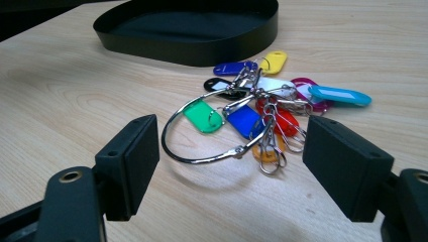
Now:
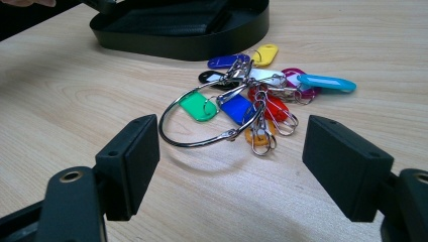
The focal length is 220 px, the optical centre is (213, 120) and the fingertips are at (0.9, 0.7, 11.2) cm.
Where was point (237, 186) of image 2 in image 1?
[244, 207]
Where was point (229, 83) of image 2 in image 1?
[236, 92]
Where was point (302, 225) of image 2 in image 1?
out of view
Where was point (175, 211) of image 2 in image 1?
[177, 233]
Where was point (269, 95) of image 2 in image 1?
[278, 108]
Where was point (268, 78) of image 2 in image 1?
[277, 88]
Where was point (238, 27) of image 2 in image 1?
[246, 33]
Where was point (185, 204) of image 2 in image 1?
[187, 225]
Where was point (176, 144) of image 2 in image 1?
[180, 159]
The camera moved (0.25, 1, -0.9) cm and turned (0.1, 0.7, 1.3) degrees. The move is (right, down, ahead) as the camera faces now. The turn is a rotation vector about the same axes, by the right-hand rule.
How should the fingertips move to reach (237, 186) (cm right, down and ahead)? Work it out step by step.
Same point in image 1: (244, 207)
Lens distortion: small
Without the rotation = (244, 207) rotated by (-0.1, -0.7, -1.3) degrees = (243, 207)
Parallax in y = 207 - 186 = 21 px
Pixels from centre = 207 - 120 = 87 px
Depth = (focal length * move down - pixels from centre * move ahead) / parallax = (220 * 1 - 87 * (-0.9)) / 21 = (220 - (-78.3)) / 21 = 298.3 / 21 = 14.2 cm
Right of the camera = (x - centre x) * depth / focal length = (237 - 213) * 14.2 / 220 = 1.5 cm
Down from the camera = (y - centre y) * depth / focal length = (186 - 120) * 14.2 / 220 = 4.3 cm
From the fingertips = (right, down, depth) - fingertips = (1.5, 4.3, 14.2) - (0.9, 0.7, 11.2) = (0.6, 3.6, 3.0) cm
Between the fingers? no
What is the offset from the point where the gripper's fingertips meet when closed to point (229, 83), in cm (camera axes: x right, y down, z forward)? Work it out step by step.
Same point in image 1: (236, 92)
Lens distortion: small
Without the rotation = (236, 92) rotated by (-0.1, -0.7, -1.3) degrees = (233, 92)
Parallax in y = 92 - 83 = 9 px, too small to triangulate
Depth ~ 20.7 cm
Right of the camera = (x - centre x) * depth / focal length = (229 - 213) * 20.7 / 220 = 1.5 cm
Down from the camera = (y - centre y) * depth / focal length = (83 - 120) * 20.7 / 220 = -3.5 cm
From the fingertips = (right, down, depth) - fingertips = (1.5, -3.5, 20.7) - (0.9, 0.7, 11.2) = (0.6, -4.2, 9.5) cm
Between the fingers? no
